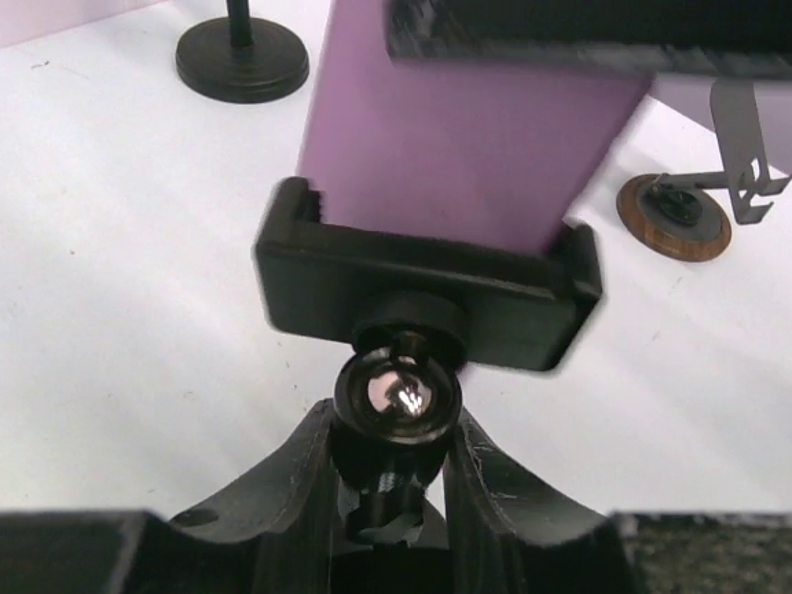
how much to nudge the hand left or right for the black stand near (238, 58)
13.6 cm to the left
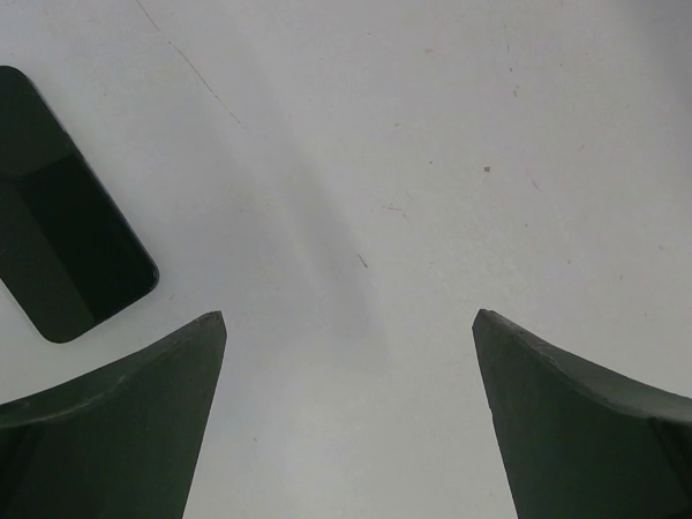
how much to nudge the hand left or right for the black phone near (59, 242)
16.3 cm to the left
